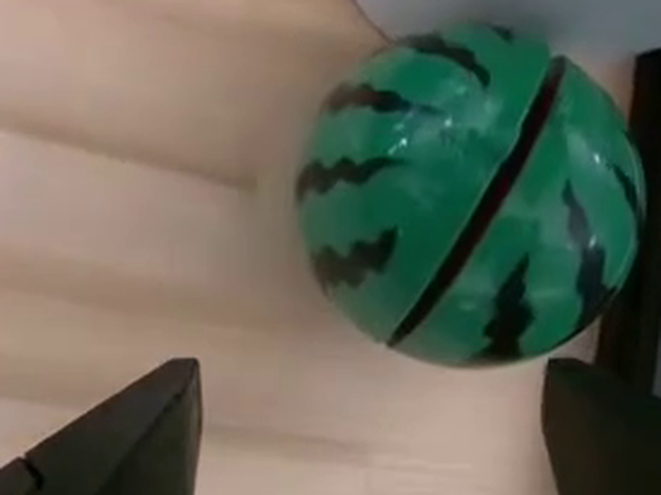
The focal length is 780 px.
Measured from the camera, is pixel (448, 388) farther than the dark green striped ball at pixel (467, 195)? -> Yep
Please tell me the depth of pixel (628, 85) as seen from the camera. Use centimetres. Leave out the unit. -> 19
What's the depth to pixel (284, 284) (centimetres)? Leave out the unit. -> 17
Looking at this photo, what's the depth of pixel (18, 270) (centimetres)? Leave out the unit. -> 15
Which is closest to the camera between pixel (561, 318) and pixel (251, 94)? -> pixel (561, 318)
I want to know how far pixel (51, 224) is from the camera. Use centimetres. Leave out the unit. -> 15
